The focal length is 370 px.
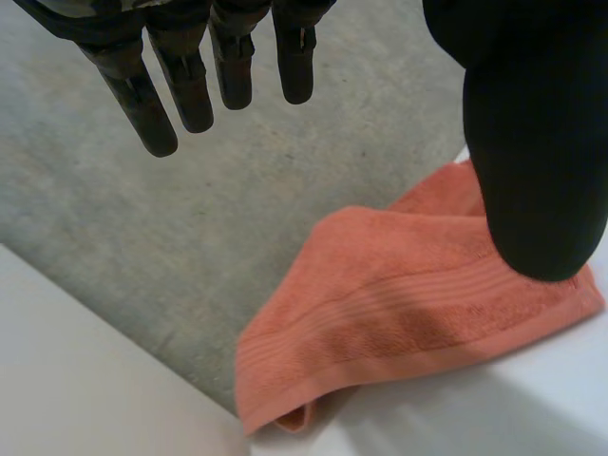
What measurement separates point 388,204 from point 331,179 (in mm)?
85

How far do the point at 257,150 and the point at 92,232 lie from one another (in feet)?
0.711

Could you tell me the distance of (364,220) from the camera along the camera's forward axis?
35.7cm

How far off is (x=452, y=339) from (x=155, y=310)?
0.351 m

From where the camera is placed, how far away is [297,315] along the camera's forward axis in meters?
0.324

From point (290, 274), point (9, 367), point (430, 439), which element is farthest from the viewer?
point (290, 274)

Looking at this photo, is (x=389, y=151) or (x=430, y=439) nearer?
(x=430, y=439)

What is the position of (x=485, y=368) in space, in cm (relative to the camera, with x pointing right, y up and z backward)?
(10.8, -8.2, -22.2)

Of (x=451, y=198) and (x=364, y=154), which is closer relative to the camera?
(x=451, y=198)

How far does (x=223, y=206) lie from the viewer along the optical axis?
45.8 centimetres

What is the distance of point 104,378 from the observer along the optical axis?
346 mm

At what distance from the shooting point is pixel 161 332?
453 mm

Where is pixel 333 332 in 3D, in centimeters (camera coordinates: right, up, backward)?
(2.1, -7.3, -27.0)

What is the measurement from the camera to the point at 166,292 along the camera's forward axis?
451 millimetres

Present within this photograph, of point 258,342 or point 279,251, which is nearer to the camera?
point 258,342

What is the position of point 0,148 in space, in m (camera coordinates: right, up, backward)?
(-0.337, 0.091, -0.410)

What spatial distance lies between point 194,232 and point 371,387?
27.3 centimetres

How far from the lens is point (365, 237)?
336 mm

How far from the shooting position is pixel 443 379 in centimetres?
24.2

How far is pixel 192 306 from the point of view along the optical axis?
0.458m

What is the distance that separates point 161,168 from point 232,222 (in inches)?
4.11

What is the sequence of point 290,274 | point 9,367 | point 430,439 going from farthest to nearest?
point 290,274 > point 9,367 > point 430,439

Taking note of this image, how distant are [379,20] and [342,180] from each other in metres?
0.214
